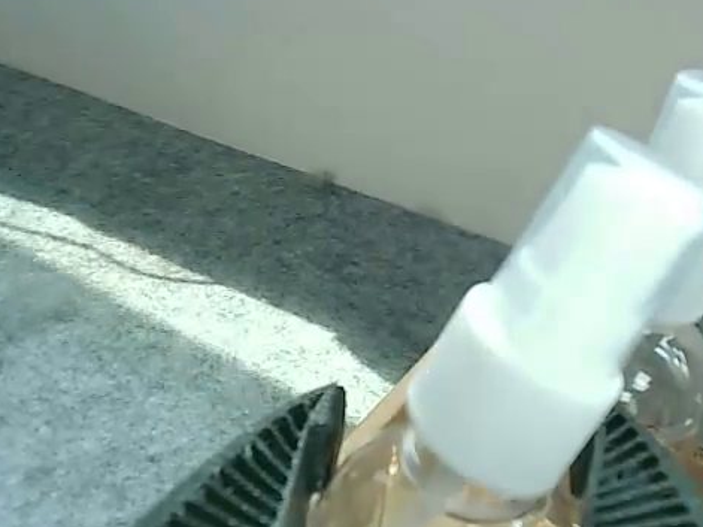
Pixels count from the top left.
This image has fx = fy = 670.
- Checking: how far is point column 496, row 123 from the capped bottle seen at column 555, row 348? Answer in meters. A rough figure will do. Just the number.
= 0.23
- What depth does the camera see the capped bottle seen at column 555, row 348 at? Answer in meters. A rough figure will do. Just the number.
= 0.08
- What distance separates point column 635, row 51 from the camera? Answer in meters. A rough figure will do. Just the number.
= 0.26
- Check: point column 399, row 170 nearer than 0.2m to camera?
= no
- Say the depth of point column 175, row 388. Answer in meters. A rough figure will do. Just the number.
= 0.24
- Taking 0.7m as the threshold, is point column 496, row 123 beyond it from the camera?
= no
- Compared with point column 545, row 450, is point column 108, row 487 farther from the camera?
= yes
- how far point column 399, row 170 from point column 108, row 487
Answer in meters. A rough figure will do. Just the number.
= 0.20
